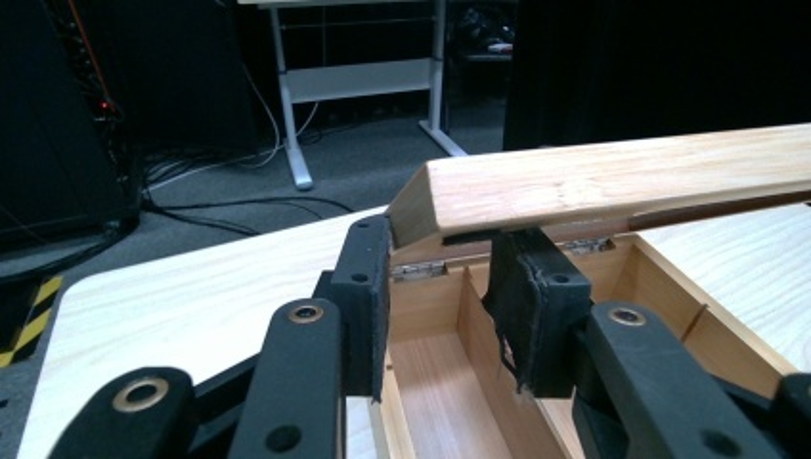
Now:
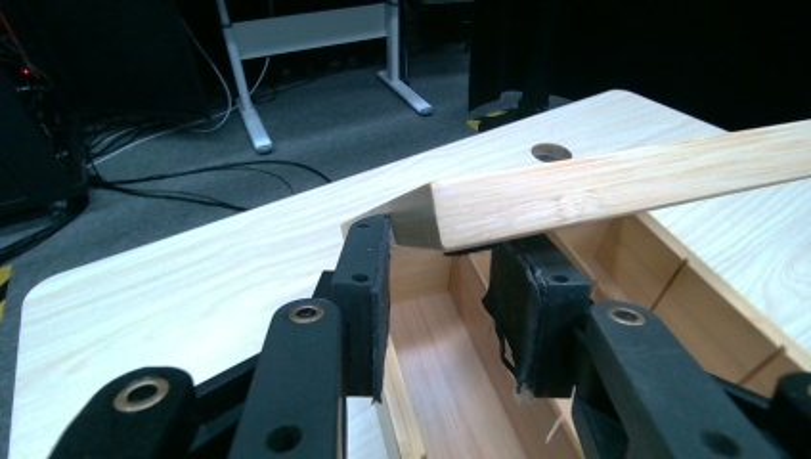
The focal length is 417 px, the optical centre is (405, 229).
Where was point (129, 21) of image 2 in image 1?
[197, 65]
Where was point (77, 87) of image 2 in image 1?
[145, 120]
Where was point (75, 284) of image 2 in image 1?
[110, 284]
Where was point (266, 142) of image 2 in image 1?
[307, 180]
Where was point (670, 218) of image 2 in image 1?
[699, 270]
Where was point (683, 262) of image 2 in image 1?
[703, 308]
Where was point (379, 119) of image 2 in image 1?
[417, 165]
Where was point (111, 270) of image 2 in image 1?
[143, 275]
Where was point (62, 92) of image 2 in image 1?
[131, 124]
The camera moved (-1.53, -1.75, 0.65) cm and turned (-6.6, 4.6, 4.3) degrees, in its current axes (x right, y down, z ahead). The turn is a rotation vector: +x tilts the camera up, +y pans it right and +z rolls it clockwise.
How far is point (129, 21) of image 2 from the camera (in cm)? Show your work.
Same point in image 1: (197, 65)
Lens distortion: small
With the camera's turn undone = (197, 65) rotated by (6.6, -4.6, -4.3) degrees = (125, 17)
Shift in x = 125 - 129 = -4 px, too small to triangulate
Depth by eye ≈ 156.1 cm
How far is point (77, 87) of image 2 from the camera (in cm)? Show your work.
Same point in image 1: (145, 120)
Lens distortion: small
With the camera's turn undone = (145, 120) rotated by (6.6, -4.6, -4.3) degrees = (75, 82)
Shift in y = 82 - 87 = -5 px, too small to triangulate
Depth by eye ≈ 176.8 cm
